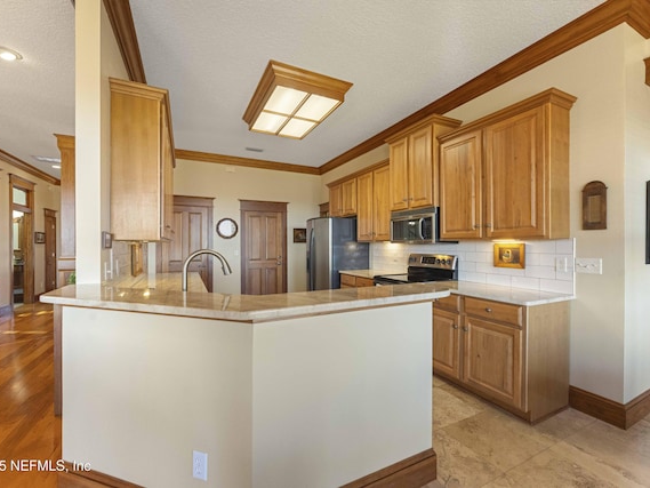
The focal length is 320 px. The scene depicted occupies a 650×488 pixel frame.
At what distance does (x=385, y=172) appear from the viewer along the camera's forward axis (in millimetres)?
4143

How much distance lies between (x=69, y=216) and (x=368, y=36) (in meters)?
3.70

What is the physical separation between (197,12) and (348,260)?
350cm

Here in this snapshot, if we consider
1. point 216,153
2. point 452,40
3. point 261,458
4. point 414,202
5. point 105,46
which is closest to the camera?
point 261,458

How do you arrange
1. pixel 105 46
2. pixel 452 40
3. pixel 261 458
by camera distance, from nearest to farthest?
pixel 261 458, pixel 105 46, pixel 452 40

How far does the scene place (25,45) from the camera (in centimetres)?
247

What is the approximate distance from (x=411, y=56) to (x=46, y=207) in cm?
841

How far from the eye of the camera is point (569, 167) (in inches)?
92.8

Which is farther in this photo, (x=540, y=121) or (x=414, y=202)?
(x=414, y=202)

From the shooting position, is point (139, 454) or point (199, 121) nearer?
point (139, 454)

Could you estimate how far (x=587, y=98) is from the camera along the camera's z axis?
2.27 m

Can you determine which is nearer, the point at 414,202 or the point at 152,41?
the point at 152,41

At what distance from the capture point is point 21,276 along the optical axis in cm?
684

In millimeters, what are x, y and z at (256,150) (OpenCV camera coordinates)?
(-1137, -1562, 5325)

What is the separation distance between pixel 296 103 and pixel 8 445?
3290 mm

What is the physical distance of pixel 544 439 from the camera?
198 centimetres

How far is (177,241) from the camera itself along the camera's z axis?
5.43 m

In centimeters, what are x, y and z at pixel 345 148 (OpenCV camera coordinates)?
(34, -158, 524)

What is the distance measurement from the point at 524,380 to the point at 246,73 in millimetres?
3322

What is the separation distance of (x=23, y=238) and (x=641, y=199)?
9633 millimetres

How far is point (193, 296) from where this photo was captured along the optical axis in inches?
56.0

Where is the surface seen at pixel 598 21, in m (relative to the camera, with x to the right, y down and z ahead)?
(1.88, -1.53, 2.15)

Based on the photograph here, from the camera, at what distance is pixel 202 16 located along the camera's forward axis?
2.19 metres
